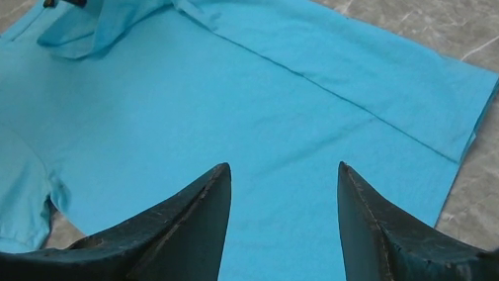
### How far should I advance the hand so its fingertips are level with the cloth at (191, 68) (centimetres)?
26.4

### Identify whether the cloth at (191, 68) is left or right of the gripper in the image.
left

